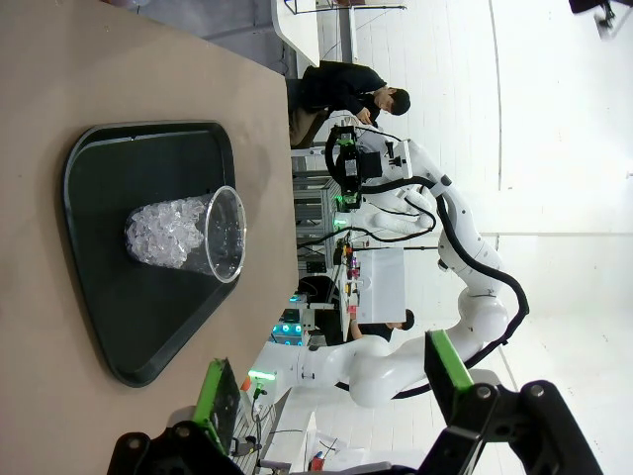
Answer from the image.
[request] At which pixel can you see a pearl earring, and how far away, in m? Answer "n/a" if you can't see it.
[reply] n/a
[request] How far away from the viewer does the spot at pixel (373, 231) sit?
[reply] About 2.64 meters from the camera.
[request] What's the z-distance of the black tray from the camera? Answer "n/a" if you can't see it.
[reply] About 0.37 meters from the camera.
